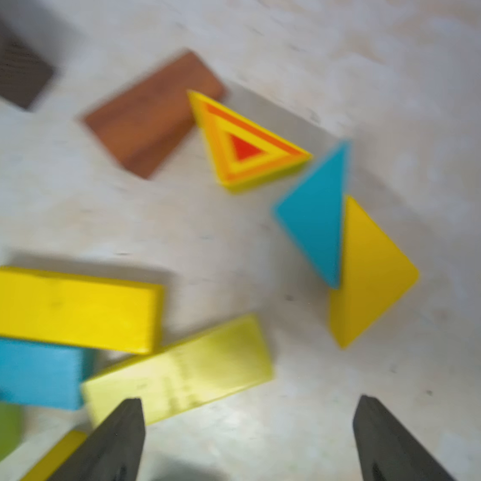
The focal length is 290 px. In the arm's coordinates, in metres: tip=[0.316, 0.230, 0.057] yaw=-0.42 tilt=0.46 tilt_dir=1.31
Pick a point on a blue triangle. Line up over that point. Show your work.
Blue triangle: pixel (309, 212)
Going straight down, the gripper lands at: (258, 361)
Error right in the picture ≈ 0.021 m
Error up in the picture ≈ 0.062 m
Picture right, in the arm's axes = (cos(yaw), sin(yaw)) = (cos(-0.42), sin(-0.42)) = (0.913, -0.408)
Picture up, in the arm's axes = (-sin(yaw), cos(yaw)) = (0.408, 0.913)
Move = error right × picture right + error up × picture up = 0.021 × (0.913, -0.408) + 0.062 × (0.408, 0.913) = (0.044, 0.048) m
New position = tip + move = (0.316, 0.230) + (0.044, 0.048) = (0.360, 0.278) m
Length of the move = √(0.044² + 0.048²) = 0.065 m
Lined up before moving (within 0.02 m)? 0.065 ≥ 0.02, so no
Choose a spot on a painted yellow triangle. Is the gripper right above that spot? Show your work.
Painted yellow triangle: pixel (280, 158)
Going straight down, the gripper lands at: (258, 361)
Error right in the picture ≈ 0.009 m
Error up in the picture ≈ 0.081 m
Picture right, in the arm's axes = (cos(yaw), sin(yaw)) = (cos(-0.42), sin(-0.42)) = (0.913, -0.408)
Picture up, in the arm's axes = (-sin(yaw), cos(yaw)) = (0.408, 0.913)
Move = error right × picture right + error up × picture up = 0.009 × (0.913, -0.408) + 0.081 × (0.408, 0.913) = (0.041, 0.070) m
New position = tip + move = (0.316, 0.230) + (0.041, 0.070) = (0.357, 0.300) m
Length of the move = √(0.041² + 0.070²) = 0.081 m
Lined up (within 0.02 m)? 0.081 ≥ 0.02, so no
